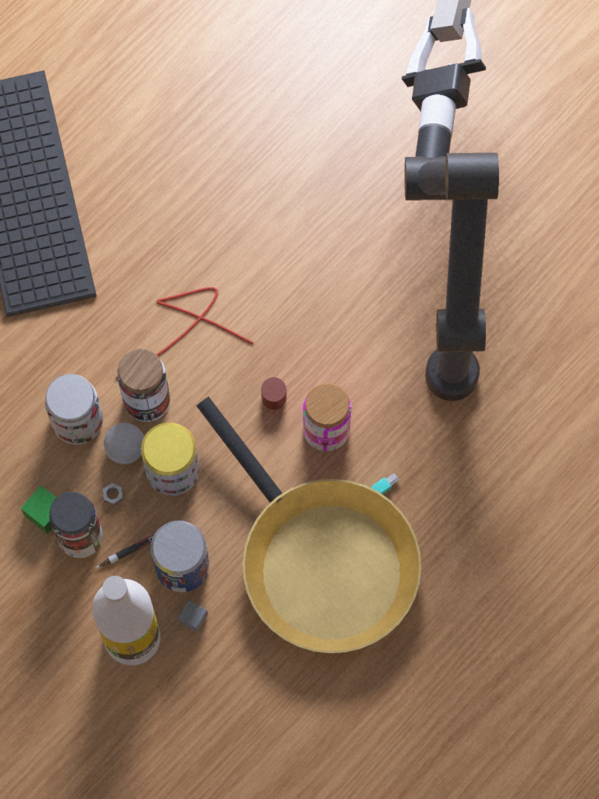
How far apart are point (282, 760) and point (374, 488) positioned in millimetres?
392

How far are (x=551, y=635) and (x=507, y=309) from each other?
470mm

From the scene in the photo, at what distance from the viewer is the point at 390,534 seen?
10.180ft

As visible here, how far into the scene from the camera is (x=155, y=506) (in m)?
3.124

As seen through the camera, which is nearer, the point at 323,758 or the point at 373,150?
the point at 323,758

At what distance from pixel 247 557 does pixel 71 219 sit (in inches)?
22.08

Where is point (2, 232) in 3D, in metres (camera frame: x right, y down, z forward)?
(-0.422, -0.237, 3.232)

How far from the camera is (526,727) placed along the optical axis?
3031mm

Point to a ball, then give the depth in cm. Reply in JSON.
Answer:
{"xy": [123, 443], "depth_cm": 309.3}

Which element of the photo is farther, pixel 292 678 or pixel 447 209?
pixel 447 209

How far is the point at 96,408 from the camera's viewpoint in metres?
3.070

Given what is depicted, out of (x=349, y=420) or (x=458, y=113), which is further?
(x=458, y=113)

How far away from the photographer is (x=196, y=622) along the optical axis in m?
3.045

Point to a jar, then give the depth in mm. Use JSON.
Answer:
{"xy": [327, 417], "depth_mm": 3039}

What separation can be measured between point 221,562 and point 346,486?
200 millimetres

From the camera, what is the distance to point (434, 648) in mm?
3064

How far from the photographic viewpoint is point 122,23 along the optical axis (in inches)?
131.76

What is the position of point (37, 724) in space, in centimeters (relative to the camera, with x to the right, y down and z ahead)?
(-35.0, 43.3, 303.3)

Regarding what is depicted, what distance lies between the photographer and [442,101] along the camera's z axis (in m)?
3.009
